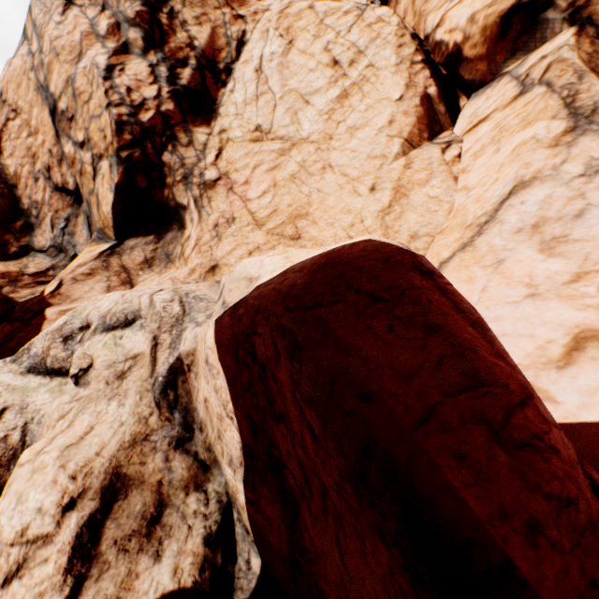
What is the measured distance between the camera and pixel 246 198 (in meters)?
11.9

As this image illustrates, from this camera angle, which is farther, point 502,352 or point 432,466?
point 502,352

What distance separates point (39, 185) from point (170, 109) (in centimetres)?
925

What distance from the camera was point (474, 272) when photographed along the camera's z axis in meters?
6.60

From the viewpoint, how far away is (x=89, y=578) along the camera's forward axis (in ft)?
10.1

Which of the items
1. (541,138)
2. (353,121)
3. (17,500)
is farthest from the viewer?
(353,121)

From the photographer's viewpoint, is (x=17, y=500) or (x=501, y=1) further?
(x=501, y=1)

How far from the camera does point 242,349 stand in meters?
2.82

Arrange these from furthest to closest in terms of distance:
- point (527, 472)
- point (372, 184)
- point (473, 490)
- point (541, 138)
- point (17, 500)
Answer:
1. point (372, 184)
2. point (541, 138)
3. point (17, 500)
4. point (527, 472)
5. point (473, 490)

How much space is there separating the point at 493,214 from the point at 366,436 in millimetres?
7657

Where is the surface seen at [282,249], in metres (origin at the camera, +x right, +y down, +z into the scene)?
(-0.22, -0.65, 3.87)

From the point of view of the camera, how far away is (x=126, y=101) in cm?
1299

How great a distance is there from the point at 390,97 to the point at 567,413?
486 inches

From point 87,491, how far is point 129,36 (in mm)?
18952

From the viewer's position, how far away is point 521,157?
24.2 ft

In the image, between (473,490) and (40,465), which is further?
(40,465)

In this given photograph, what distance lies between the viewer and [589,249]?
5457 mm

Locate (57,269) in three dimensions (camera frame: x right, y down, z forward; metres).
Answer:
(-12.94, -1.63, 16.02)

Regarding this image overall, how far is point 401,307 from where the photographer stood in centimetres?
202

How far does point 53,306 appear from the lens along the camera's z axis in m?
10.2

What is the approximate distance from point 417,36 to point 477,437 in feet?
60.8

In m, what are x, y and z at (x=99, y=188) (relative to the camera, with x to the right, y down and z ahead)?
(-8.89, -4.94, 13.33)

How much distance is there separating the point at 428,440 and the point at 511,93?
485 inches
